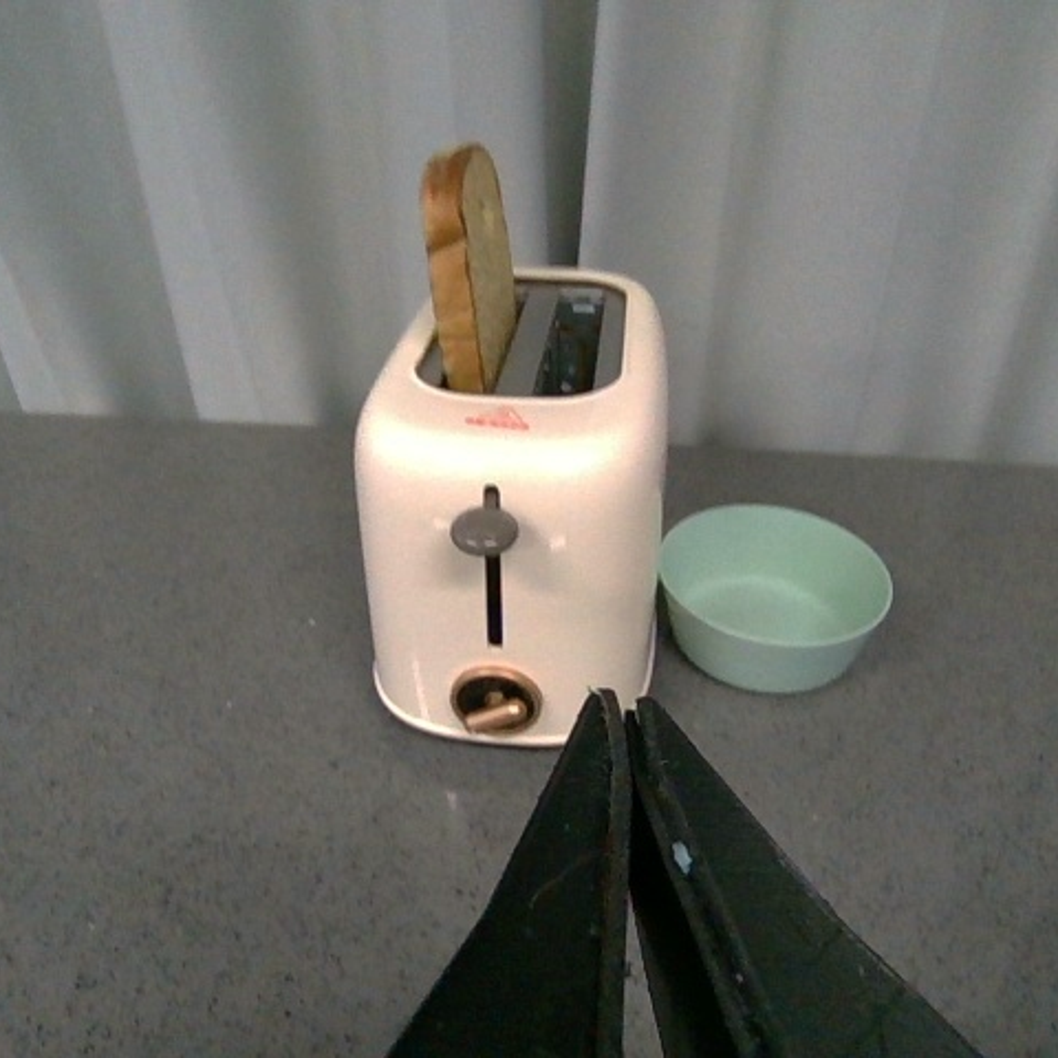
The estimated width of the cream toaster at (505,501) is 11.8 cm.
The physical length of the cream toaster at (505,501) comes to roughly 18.2 cm.
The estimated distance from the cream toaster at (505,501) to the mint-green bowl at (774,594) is 24.2 cm.
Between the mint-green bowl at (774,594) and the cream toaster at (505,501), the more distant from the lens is the mint-green bowl.
